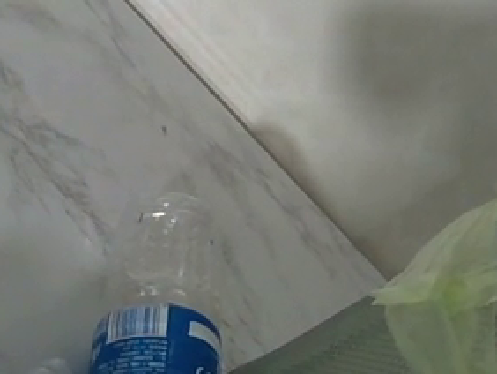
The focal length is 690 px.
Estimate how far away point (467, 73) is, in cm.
53.7
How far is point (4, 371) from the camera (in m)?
0.315
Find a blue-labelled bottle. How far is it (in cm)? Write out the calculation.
Location: (157, 344)
Endpoints: (93, 360), (221, 365)
Size in pixels = √((221 - 93)² + (365 - 360)²) = 128 px
Physical size ≈ 6.1 cm
Distance from the camera = focal length · physical size / size in pixels = 690 · 6.1 / 128 = 32.9 cm
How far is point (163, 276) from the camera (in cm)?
34.4
